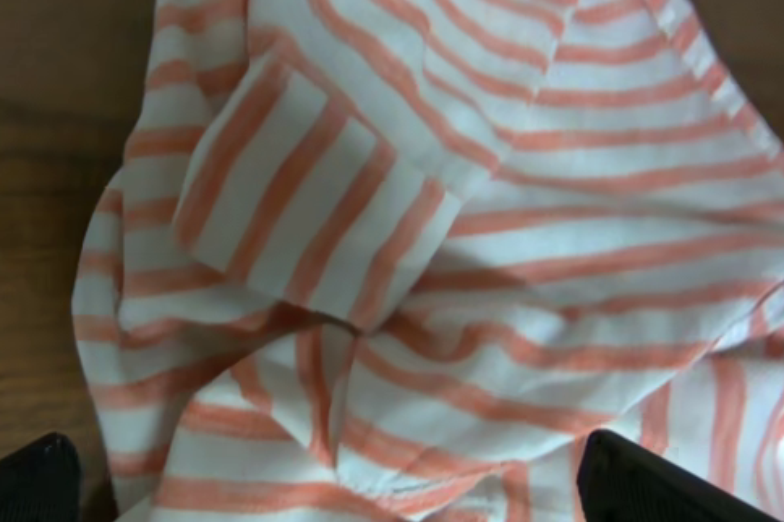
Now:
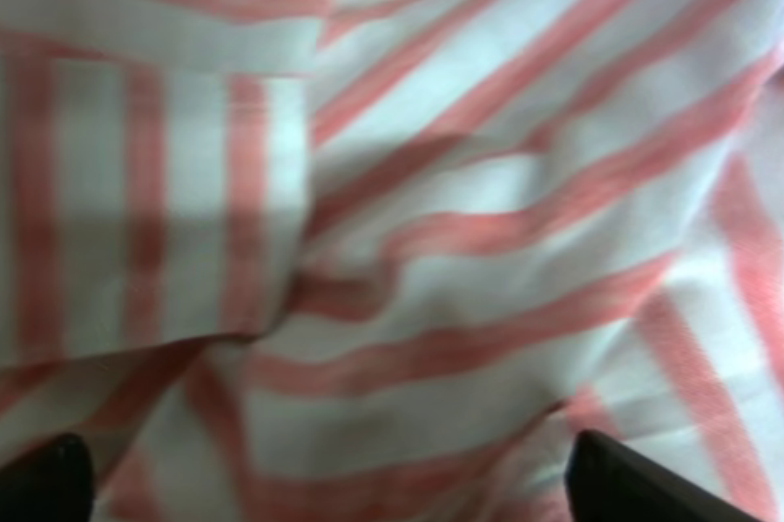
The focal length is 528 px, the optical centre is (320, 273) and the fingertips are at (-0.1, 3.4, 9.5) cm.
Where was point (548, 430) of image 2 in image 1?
[493, 480]
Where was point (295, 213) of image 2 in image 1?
[414, 276]
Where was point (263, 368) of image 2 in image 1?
[365, 355]
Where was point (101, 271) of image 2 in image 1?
[292, 248]
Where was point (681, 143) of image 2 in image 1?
[649, 361]
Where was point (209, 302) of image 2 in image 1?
[347, 300]
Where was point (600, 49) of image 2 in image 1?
[629, 282]
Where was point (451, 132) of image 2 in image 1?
[521, 277]
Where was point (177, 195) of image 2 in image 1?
[359, 230]
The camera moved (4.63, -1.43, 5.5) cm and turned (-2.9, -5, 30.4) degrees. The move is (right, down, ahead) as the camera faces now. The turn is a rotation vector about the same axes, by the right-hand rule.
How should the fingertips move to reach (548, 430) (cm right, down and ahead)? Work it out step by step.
In image 1: (493, 480)
Lens distortion: small
Corrected for the turn = (493, 480) rotated by (2.9, 5, -30.4) degrees = (618, 328)
Shift in y = 328 - 430 = -102 px
Pixels from centre = 328 - 273 = 55 px
Depth = (focal length * move down - pixels from centre * move ahead) / shift = (528 * (-1.43) - 55 * 5.5) / (-102) = (-755.04 - 302.5) / (-102) = -1057.54 / (-102) = 10.4 cm
Right of the camera = (x - centre x) * depth / focal length = (548 - 320) * 10.4 / 528 = 4.5 cm
Down from the camera = (y - centre y) * depth / focal length = (430 - 273) * 10.4 / 528 = 3.1 cm
Offset = (right, down, depth) - fingertips = (4.5, 3.1, 10.4) - (-0.1, 3.4, 9.5) = (4.6, -0.3, 0.9) cm
Would the fingertips close on that exact spot? maybe
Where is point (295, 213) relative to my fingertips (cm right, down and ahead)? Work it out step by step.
In image 1: (414, 276)
Lens distortion: small
Corrected for the turn = (414, 276) rotated by (2.9, 5, -30.4) degrees = (442, 189)
Shift in x = 442 - 295 = 147 px
Pixels from centre = 442 - 320 = 122 px
Depth = (focal length * move right - pixels from centre * move ahead) / shift = (528 * 4.63 - 122 * 5.5) / 147 = (2444.64 - 671) / 147 = 1773.64 / 147 = 12.1 cm
Right of the camera = (x - centre x) * depth / focal length = (295 - 320) * 12.1 / 528 = -0.6 cm
Down from the camera = (y - centre y) * depth / focal length = (213 - 273) * 12.1 / 528 = -1.4 cm
Offset = (right, down, depth) - fingertips = (-0.6, -1.4, 12.1) - (-0.1, 3.4, 9.5) = (-0.5, -4.8, 2.6) cm
Would the fingertips close on that exact spot? no
